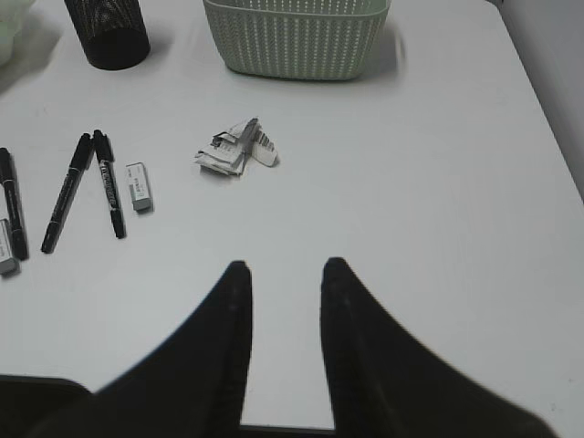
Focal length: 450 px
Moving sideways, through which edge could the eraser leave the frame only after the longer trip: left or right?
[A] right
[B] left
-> A
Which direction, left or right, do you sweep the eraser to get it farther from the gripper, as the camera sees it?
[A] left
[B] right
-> A
